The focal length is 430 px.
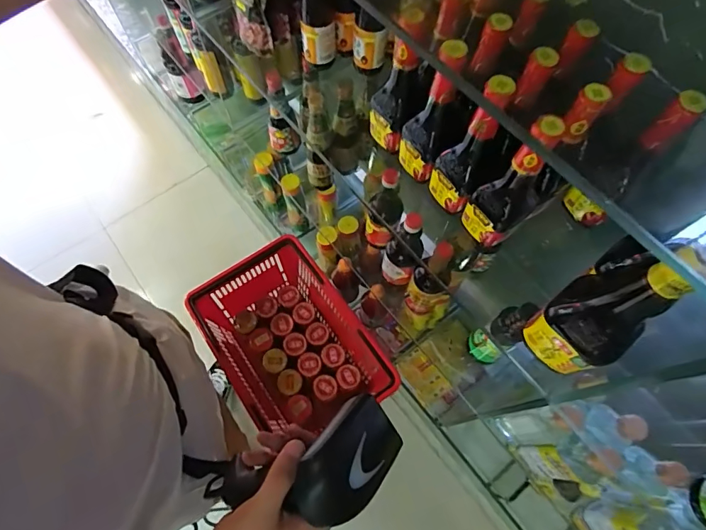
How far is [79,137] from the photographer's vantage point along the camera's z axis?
213.8 cm

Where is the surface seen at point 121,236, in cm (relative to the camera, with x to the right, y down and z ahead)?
(-101.9, -12.5, 187.2)

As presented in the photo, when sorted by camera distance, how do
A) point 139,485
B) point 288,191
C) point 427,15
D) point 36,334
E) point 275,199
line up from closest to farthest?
point 36,334 → point 139,485 → point 427,15 → point 288,191 → point 275,199

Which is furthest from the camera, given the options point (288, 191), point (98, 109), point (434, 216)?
point (98, 109)

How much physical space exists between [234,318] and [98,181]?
4.996 feet

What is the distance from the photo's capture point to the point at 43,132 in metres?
2.084

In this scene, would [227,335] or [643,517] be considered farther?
[227,335]

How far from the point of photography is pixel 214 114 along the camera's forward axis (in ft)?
5.892

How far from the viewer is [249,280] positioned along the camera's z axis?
1191mm

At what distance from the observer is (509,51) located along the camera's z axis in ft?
1.833

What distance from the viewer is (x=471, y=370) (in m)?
1.427

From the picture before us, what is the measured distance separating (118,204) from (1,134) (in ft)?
1.953

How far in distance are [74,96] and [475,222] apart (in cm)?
222.2

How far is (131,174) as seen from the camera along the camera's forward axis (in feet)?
7.378

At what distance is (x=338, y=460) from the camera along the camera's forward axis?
0.351 metres

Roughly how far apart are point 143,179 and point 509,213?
218.8 centimetres

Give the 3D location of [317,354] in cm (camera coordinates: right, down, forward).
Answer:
(-10.1, 24.7, 120.2)

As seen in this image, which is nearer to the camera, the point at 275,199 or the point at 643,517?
the point at 643,517

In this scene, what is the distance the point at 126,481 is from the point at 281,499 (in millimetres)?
139

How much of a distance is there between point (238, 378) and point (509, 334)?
75.7 centimetres

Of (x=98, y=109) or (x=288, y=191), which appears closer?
(x=288, y=191)

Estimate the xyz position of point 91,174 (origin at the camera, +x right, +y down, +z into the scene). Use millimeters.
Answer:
(-1375, -473, 2223)

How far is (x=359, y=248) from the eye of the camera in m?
1.148
